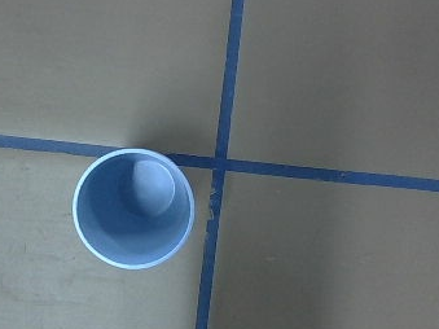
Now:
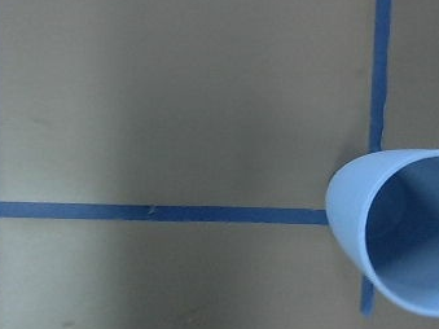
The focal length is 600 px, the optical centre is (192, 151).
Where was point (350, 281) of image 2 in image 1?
out of view
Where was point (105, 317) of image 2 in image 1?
[300, 254]
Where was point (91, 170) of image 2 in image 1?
[300, 140]
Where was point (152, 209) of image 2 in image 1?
[343, 173]
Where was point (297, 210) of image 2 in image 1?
out of view
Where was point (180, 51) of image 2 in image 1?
[376, 55]
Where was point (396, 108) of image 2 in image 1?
out of view
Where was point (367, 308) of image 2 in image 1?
out of view
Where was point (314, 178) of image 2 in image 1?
out of view
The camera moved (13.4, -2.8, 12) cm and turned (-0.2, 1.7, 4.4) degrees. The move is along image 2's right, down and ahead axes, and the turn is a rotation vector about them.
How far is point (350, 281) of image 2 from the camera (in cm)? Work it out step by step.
Match in image 1: out of view, so can't triangulate
Depth ≈ 38.2 cm
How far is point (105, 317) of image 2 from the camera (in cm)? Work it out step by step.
Match in image 1: (300, 254)
Lens distortion: small
Corrected for the turn = (300, 254) rotated by (0.2, -1.7, -4.4) degrees = (289, 243)
Shift in x = 289 − 105 = 184 px
Pixels from centre = 289 − 192 = 97 px
Depth = (focal length × move right − pixels from centre × move ahead) / shift = (600 × 13.4 − 97 × 12) / 184 = (8040 − 1164) / 184 = 6876 / 184 = 37.4 cm
